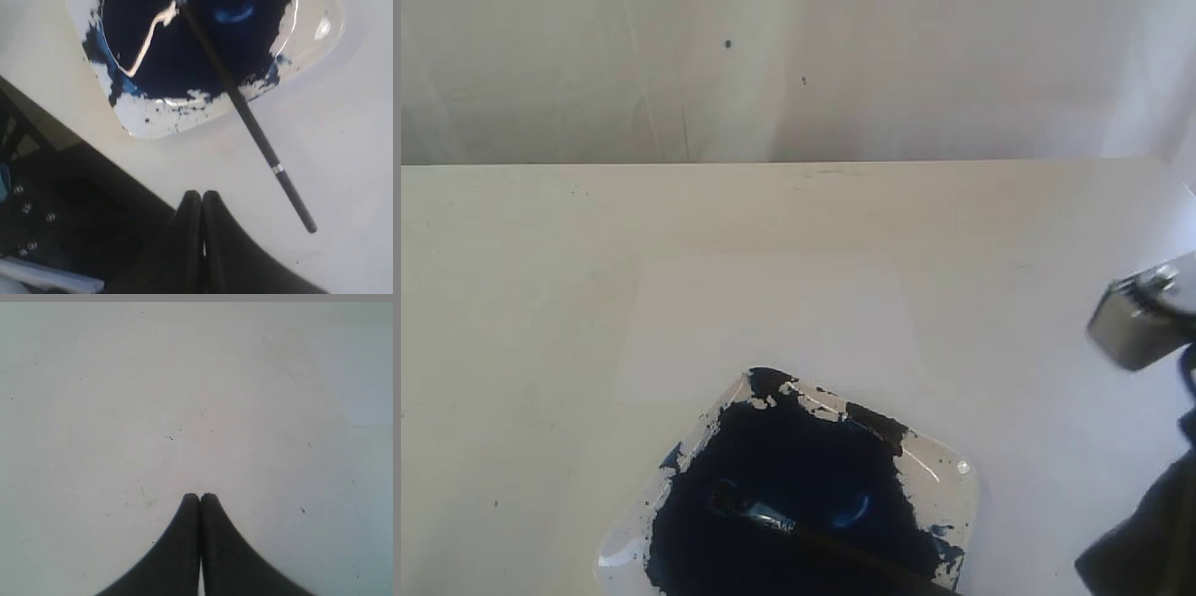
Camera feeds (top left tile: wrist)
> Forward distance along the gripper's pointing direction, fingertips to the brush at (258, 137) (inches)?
6.5 inches forward.
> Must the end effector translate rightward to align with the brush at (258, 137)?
Yes
